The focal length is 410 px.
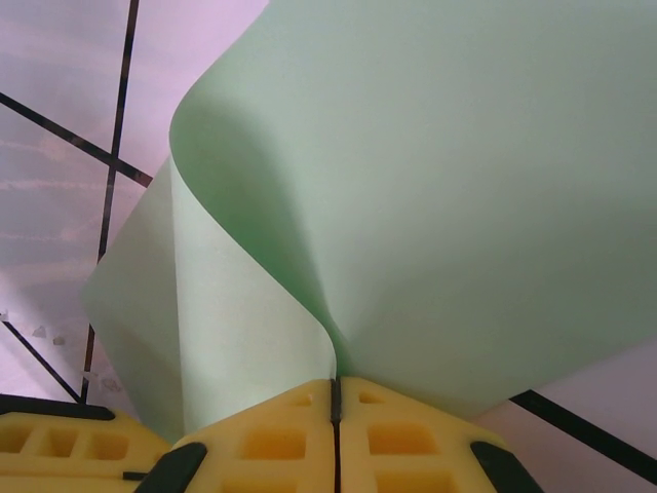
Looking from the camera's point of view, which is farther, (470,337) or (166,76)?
(166,76)

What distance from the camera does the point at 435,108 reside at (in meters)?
0.07

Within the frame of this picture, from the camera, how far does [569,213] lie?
0.07m

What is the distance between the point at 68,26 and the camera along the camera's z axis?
130mm

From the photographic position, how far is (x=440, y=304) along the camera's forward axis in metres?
0.08

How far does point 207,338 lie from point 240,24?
0.08m

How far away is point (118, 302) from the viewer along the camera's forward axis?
0.451ft

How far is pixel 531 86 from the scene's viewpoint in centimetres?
6.7

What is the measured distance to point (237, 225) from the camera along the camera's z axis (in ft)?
0.33

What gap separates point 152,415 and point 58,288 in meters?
0.07

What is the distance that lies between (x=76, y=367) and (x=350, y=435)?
141 millimetres

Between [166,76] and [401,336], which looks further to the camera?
[166,76]

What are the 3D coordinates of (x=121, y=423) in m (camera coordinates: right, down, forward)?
(-0.061, 0.051, 0.118)

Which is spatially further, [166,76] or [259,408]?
[166,76]

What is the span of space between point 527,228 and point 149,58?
10.7 centimetres

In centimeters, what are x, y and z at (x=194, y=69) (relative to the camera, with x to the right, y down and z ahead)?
(-3.5, -4.7, 10.4)

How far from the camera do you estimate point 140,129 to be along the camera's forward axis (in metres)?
0.12

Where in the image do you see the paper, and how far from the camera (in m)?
(441, 205), 0.077 m
